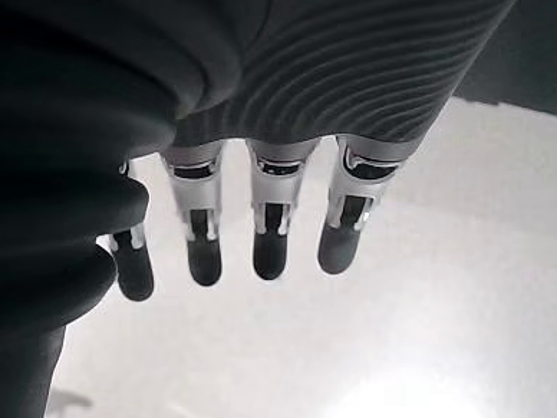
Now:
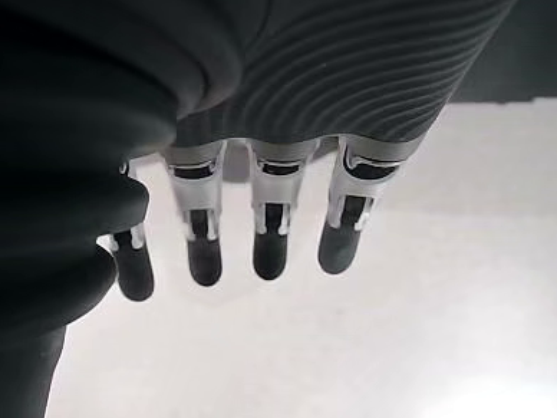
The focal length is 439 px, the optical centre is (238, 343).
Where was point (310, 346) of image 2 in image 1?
[245, 312]
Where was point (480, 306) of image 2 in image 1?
[413, 297]
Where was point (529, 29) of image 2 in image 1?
[505, 32]
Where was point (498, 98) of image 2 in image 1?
[465, 95]
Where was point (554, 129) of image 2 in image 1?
[510, 138]
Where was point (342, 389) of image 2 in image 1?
[270, 360]
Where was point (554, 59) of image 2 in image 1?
[523, 68]
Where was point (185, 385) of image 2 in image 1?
[109, 334]
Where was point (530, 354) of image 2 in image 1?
[450, 349]
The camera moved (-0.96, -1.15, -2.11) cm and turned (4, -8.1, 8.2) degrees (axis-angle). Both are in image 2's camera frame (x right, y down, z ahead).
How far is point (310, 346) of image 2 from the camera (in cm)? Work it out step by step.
Same point in image 1: (245, 312)
Lens distortion: small
Corrected for the turn = (245, 312) rotated by (-4, 8.1, -8.2) degrees = (305, 337)
Disparity in y = 337 - 346 = -9 px, too small to triangulate
Depth by eye: about 61.0 cm
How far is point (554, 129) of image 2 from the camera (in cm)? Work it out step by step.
Same point in image 1: (510, 138)
Lens distortion: small
Corrected for the turn = (510, 138) rotated by (-4, 8.1, -8.2) degrees = (559, 113)
Disparity in y = 113 - 129 = -16 px
Pixels from centre = 113 - 343 = -230 px
Depth = (focal length * move down - pixels from centre * move ahead) / disparity = (439 * (-1.15) - (-230) * (-2.11)) / (-16) = (-504.85 - 485.3) / (-16) = -990.15 / (-16) = 61.9 cm
